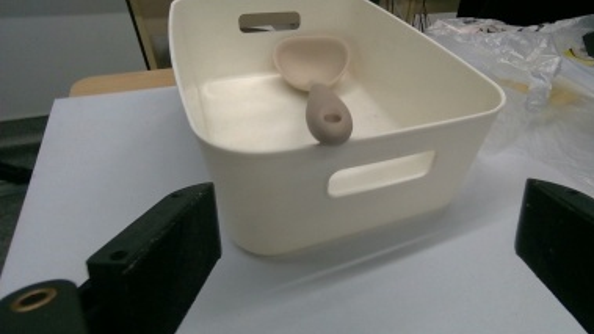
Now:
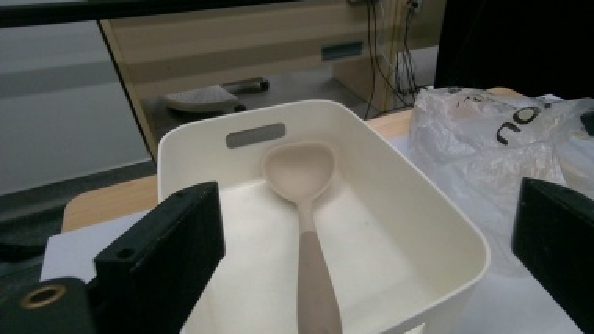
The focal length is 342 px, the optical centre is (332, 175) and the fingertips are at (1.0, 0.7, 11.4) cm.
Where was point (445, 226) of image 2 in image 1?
[458, 89]
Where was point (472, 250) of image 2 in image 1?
[485, 93]
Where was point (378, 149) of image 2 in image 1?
[395, 32]
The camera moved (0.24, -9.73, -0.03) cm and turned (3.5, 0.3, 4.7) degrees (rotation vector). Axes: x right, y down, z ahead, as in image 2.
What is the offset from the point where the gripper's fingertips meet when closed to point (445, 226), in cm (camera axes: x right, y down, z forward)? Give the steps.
In image 1: (458, 89)
Lens distortion: small
Corrected for the turn = (458, 89) rotated by (-3.5, -0.3, -4.7) degrees = (448, 101)
Parallax in y = 101 − 226 = -125 px
Pixels from centre = 101 − 175 = -74 px
Depth = (focal length × move down − pixels from centre × move ahead) ÷ parallax = (342 × (-9.73) − (-74) × (-0.03)) ÷ (-125) = (-3327.66 − 2.22) ÷ (-125) = -3329.88 ÷ (-125) = 26.6 cm
Right of the camera = (x − centre x) × depth ÷ focal length = (445 − 332) × 26.6 ÷ 342 = 8.8 cm
Down from the camera = (y − centre y) × depth ÷ focal length = (226 − 175) × 26.6 ÷ 342 = 4.0 cm
From the fingertips = (right, down, depth) − fingertips = (8.8, 4.0, 26.6) − (1.0, 0.7, 11.4) = (7.8, 3.3, 15.2) cm
Would the fingertips close on that exact spot? no
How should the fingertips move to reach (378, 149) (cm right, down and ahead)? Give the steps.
In image 1: (395, 32)
Lens distortion: small
Corrected for the turn = (395, 32) rotated by (-3.5, -0.3, -4.7) degrees = (381, 52)
Parallax in y = 52 − 149 = -97 px
Pixels from centre = 52 − 175 = -123 px
Depth = (focal length × move down − pixels from centre × move ahead) ÷ parallax = (342 × (-9.73) − (-123) × (-0.03)) ÷ (-97) = (-3327.66 − 3.69) ÷ (-97) = -3331.35 ÷ (-97) = 34.3 cm
Right of the camera = (x − centre x) × depth ÷ focal length = (378 − 332) × 34.3 ÷ 342 = 4.6 cm
Down from the camera = (y − centre y) × depth ÷ focal length = (149 − 175) × 34.3 ÷ 342 = -2.6 cm
From the fingertips = (right, down, depth) − fingertips = (4.6, -2.6, 34.3) − (1.0, 0.7, 11.4) = (3.6, -3.3, 22.9) cm
Would the fingertips close on that exact spot? no
